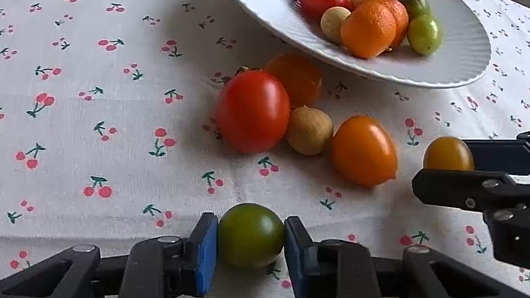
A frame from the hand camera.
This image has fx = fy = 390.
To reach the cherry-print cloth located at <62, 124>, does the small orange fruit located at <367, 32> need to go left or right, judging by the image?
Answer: left
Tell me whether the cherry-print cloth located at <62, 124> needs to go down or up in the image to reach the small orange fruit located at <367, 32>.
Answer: up
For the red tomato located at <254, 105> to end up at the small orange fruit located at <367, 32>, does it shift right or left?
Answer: right
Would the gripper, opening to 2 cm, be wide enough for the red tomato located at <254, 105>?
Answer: No.
